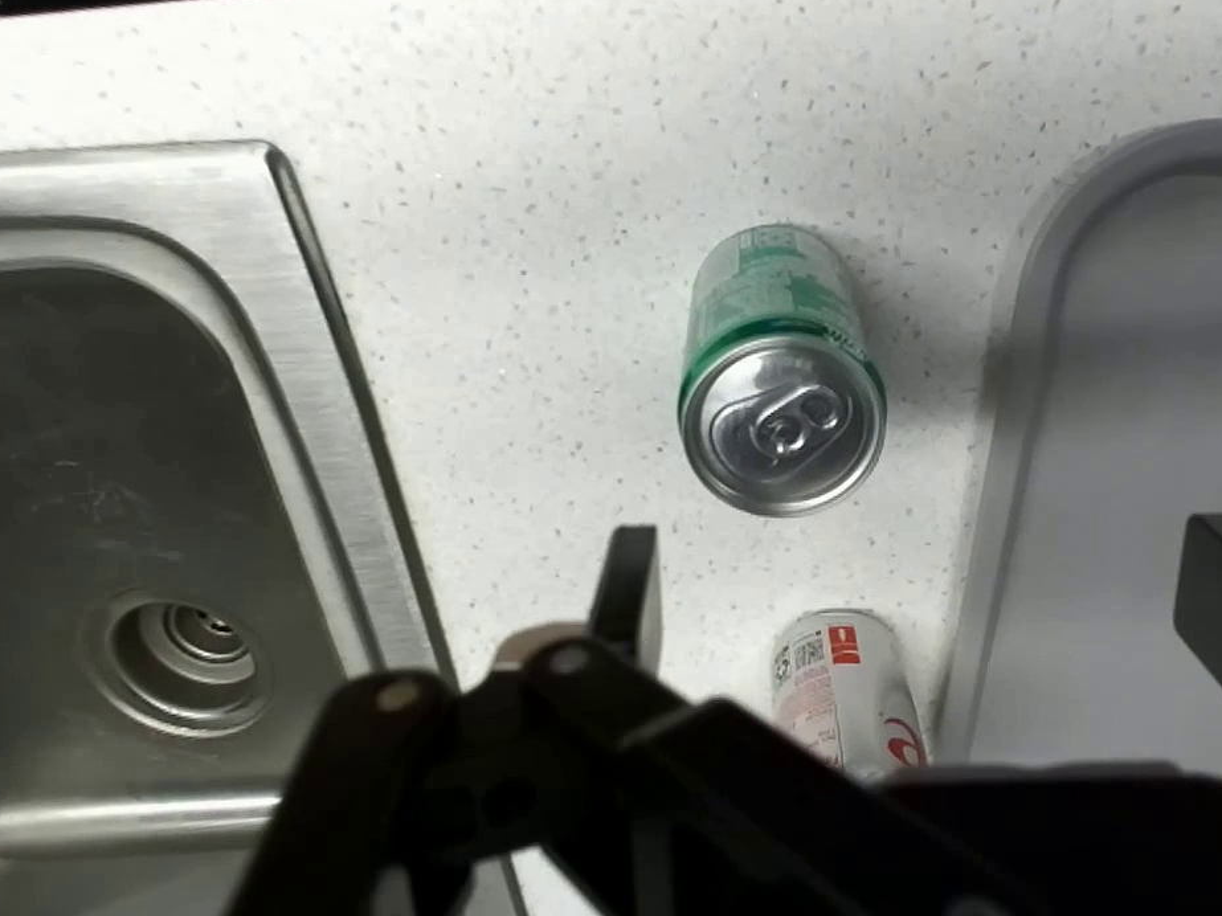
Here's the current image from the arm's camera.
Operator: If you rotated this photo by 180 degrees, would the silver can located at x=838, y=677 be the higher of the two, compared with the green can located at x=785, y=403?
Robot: yes
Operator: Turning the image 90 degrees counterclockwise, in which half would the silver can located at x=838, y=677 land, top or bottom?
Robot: top
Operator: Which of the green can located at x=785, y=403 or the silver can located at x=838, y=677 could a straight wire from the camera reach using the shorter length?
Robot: the green can
